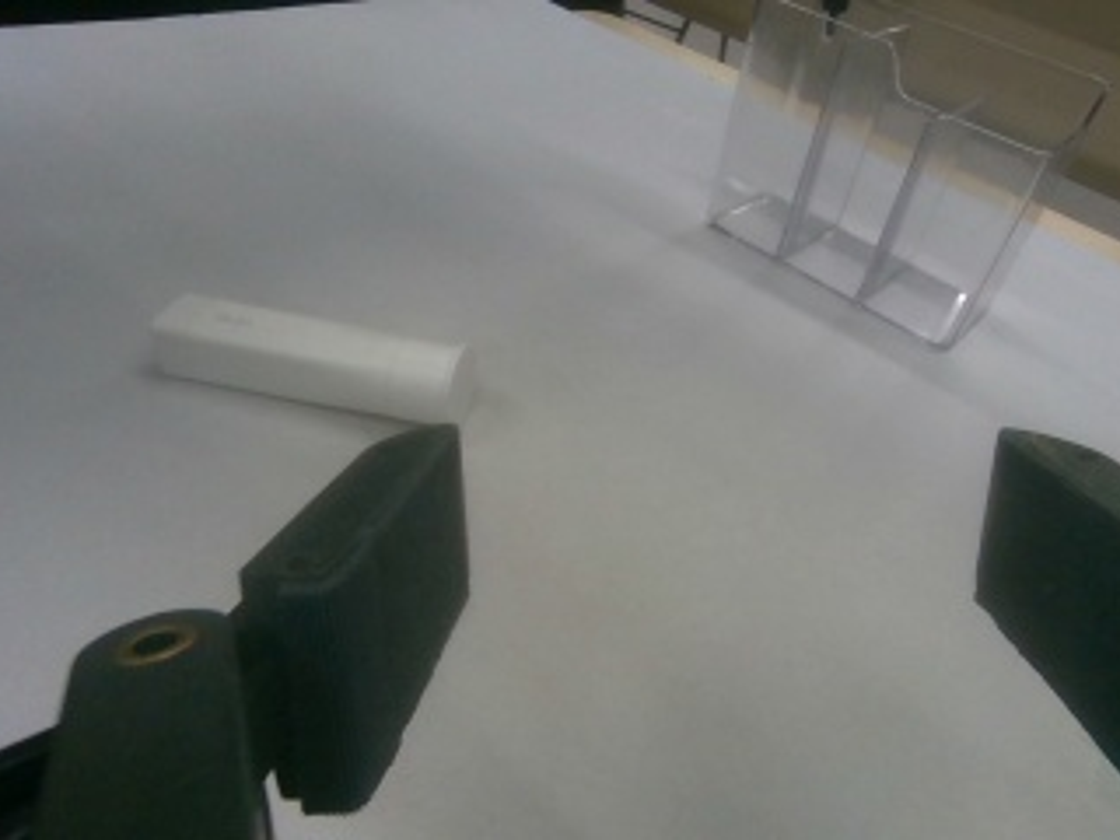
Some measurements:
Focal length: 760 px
How far away does the organizer sit from the point where this was shot? I need it in inches. Roughly is fine.
approx. 11 inches

The white cylinder — how wide is it in reality? I need it in inches. Roughly is fine.
approx. 1 inch

What's the end-to-end length of the white cylinder? I need it in inches. Roughly is fine.
approx. 4 inches

